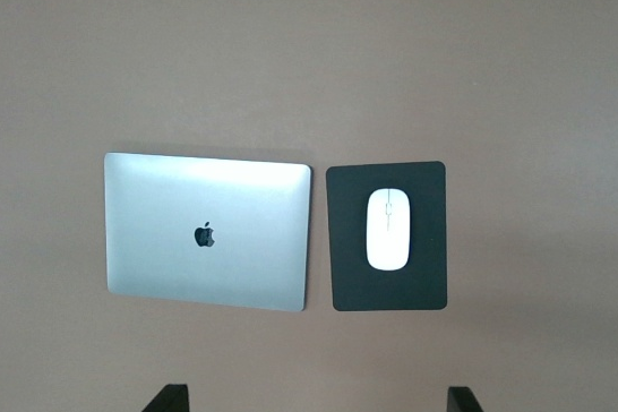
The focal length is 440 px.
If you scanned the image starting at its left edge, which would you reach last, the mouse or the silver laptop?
The mouse
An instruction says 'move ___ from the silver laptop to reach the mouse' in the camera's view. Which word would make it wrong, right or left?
Left
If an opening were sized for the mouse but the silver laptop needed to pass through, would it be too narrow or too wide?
Too narrow
